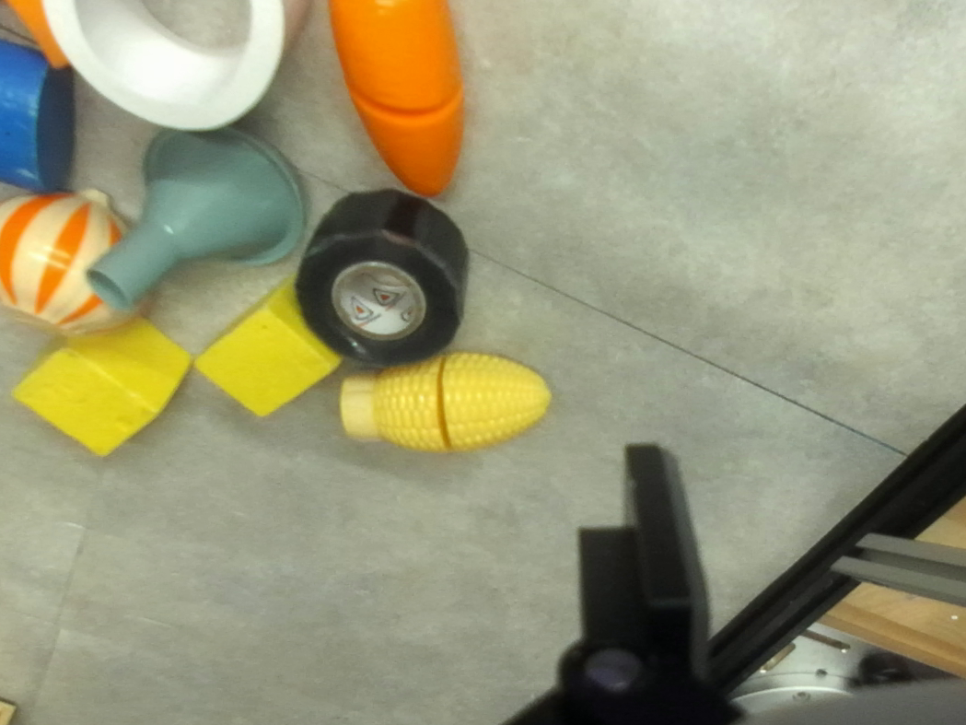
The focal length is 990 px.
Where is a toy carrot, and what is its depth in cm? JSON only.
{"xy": [404, 122], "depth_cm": 29.0}
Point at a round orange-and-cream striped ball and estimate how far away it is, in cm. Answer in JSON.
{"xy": [41, 235], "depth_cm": 30.9}
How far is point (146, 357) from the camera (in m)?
0.373
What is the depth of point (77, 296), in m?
0.317
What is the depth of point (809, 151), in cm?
32.6
